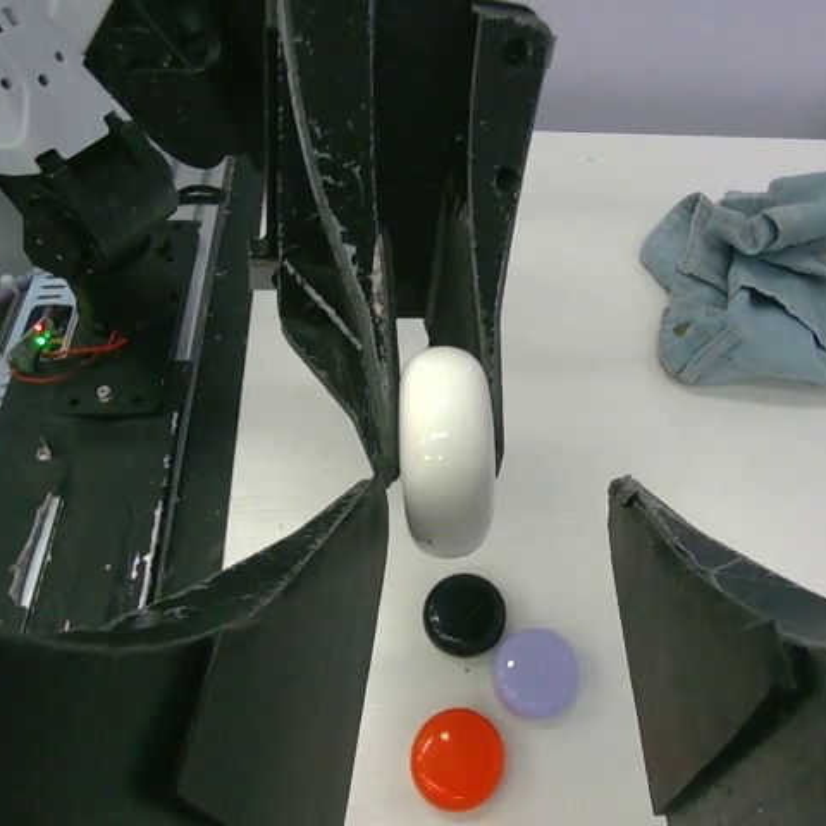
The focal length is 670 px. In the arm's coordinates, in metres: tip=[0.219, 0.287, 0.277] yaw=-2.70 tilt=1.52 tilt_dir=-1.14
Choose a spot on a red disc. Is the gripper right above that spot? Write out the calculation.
Red disc: at (456, 747)
Going straight down, the gripper lands at: (499, 491)
Gap right in the image ~ 0.009 m, ignoring height (the point only appears left of the landing spot because of the viewpoint)
Gap up in the image ~ -0.010 m
Image right, in the arm's axes = (cos(yaw), sin(yaw)) = (cos(-2.70), sin(-2.70)) = (-0.904, -0.427)
Image up, in the arm's axes = (-sin(yaw), cos(yaw)) = (0.427, -0.904)
Move = gap right * image right + gap up * image up = 0.009 * (-0.904, -0.427) + (-0.010) * (0.427, -0.904) = (-0.012, 0.005) m
Goal = tip + move = (0.219, 0.287) + (-0.012, 0.005) = (0.207, 0.292) m
Distance to move = sqrt((-0.012)**2 + 0.005**2) = 0.013 m
Lined up (within 0.02 m)? 0.013 < 0.02, so yes
